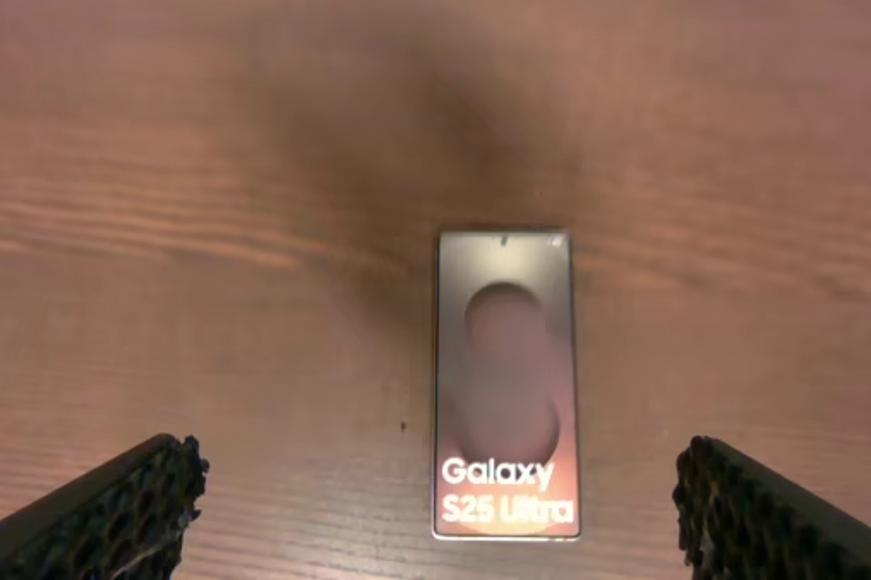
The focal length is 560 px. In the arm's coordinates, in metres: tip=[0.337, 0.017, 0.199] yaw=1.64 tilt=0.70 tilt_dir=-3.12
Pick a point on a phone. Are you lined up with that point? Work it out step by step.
Phone: at (506, 479)
Where the gripper would land if lowered vertically: (420, 428)
Gap right in the image ≈ 0.044 m
Gap up in the image ≈ -0.024 m
Image right, in the arm's axes = (cos(yaw), sin(yaw)) = (cos(1.64), sin(1.64)) = (-0.069, 0.998)
Image up, in the arm's axes = (-sin(yaw), cos(yaw)) = (-0.998, -0.069)
Move = gap right · image right + gap up · image up = 0.044 · (-0.069, 0.998) + (-0.024) · (-0.998, -0.069) = (0.021, 0.046) m
New position = tip + move = (0.337, 0.017) + (0.021, 0.046) = (0.358, 0.063) m
Length of the move = √(0.021² + 0.046²) = 0.051 m
Lined up (within 0.02 m)? 0.051 ≥ 0.02, so no
